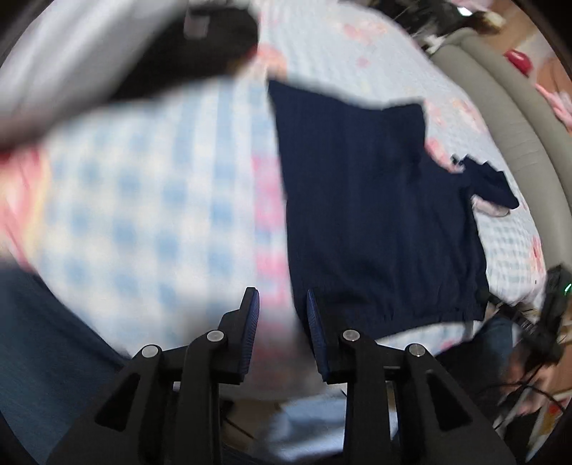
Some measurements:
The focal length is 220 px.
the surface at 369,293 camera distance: 15.0 centimetres
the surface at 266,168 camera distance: 14.9 centimetres
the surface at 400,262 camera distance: 16.9 centimetres
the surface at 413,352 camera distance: 6.1 centimetres
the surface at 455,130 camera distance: 43.3 centimetres
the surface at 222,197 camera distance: 12.9 centimetres
